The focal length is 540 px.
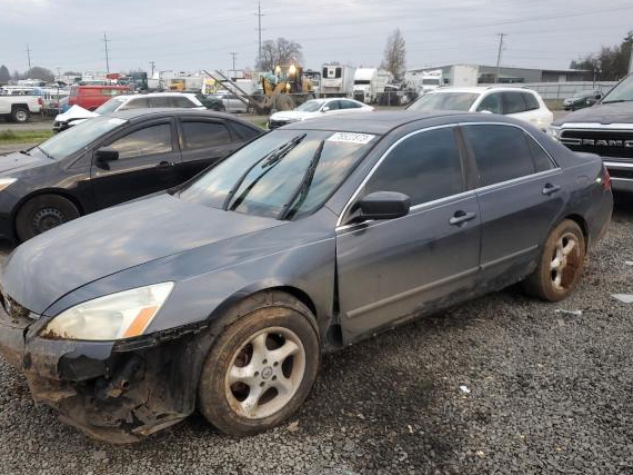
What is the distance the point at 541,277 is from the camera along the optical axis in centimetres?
443

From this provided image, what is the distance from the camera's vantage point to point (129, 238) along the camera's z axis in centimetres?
307

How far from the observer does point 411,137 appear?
3.63 m

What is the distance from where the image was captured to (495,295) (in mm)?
4808

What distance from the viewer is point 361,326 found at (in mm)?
3249

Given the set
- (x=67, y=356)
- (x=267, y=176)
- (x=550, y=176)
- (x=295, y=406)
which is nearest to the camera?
(x=67, y=356)

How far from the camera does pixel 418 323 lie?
4263 mm

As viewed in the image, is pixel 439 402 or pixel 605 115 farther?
pixel 605 115

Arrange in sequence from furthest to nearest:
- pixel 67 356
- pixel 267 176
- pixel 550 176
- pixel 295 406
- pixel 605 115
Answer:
pixel 605 115 > pixel 550 176 > pixel 267 176 > pixel 295 406 > pixel 67 356

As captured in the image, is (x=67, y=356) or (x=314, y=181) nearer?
(x=67, y=356)

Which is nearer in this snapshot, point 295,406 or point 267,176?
point 295,406

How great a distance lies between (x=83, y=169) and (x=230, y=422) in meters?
4.36

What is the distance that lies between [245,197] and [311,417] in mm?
1418

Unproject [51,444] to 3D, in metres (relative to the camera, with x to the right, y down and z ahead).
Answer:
(-1.36, 1.06, 2.77)

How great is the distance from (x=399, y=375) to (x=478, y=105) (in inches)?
313

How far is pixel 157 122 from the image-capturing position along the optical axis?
6626mm

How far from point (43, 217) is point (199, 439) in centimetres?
415

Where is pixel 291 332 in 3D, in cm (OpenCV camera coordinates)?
(-13, 50, 285)

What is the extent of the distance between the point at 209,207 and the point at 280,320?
1.08 meters

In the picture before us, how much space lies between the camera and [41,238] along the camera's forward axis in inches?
134

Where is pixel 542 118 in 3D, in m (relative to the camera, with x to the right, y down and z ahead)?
(4.68, -2.47, 11.33)

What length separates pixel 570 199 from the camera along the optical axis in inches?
176

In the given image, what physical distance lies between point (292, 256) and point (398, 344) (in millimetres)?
1410
